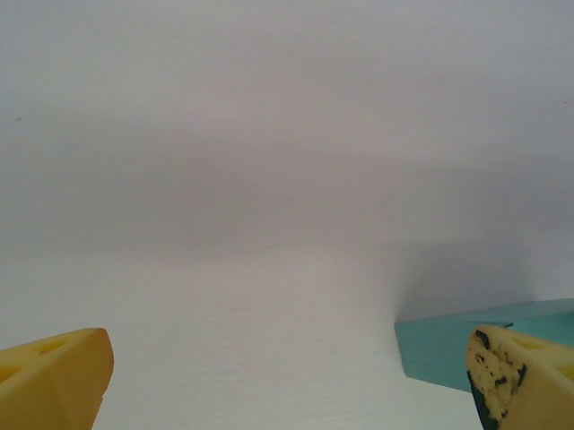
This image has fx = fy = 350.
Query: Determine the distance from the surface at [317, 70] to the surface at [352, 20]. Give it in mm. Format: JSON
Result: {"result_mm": 83}
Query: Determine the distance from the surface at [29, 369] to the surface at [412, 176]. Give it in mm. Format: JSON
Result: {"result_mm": 315}
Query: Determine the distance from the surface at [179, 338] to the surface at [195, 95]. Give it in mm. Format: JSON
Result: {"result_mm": 190}
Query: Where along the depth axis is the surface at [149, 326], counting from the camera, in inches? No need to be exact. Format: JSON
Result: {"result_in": 9}
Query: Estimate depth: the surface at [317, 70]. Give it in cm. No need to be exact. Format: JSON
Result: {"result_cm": 33}
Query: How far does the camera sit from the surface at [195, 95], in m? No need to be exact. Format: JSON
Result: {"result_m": 0.29}
